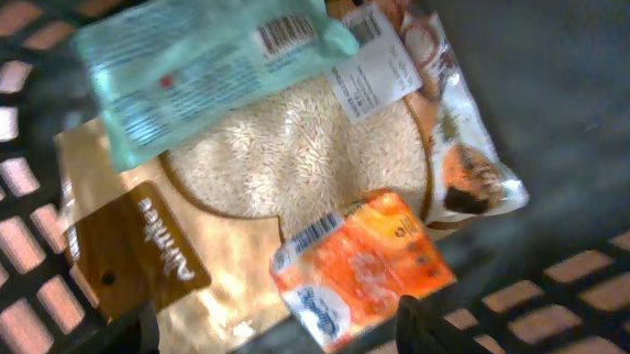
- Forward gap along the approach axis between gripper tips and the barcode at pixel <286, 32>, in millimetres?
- That'd be 93 mm.
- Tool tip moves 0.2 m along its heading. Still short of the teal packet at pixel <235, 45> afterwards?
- No
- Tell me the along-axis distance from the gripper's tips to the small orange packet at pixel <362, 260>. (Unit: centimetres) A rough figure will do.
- The small orange packet at pixel <362, 260> is 6 cm ahead.
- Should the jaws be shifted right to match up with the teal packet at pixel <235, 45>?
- No
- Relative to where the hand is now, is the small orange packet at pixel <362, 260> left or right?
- Right for the small orange packet at pixel <362, 260>.
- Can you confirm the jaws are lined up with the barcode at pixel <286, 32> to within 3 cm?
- No
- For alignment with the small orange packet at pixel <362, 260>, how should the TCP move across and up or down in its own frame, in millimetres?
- The sideways and vertical offset from the gripper's axis to the small orange packet at pixel <362, 260> is 38 mm right and 26 mm down.
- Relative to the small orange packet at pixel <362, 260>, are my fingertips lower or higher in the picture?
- In the picture, the fingertips appear lower than the small orange packet at pixel <362, 260>.
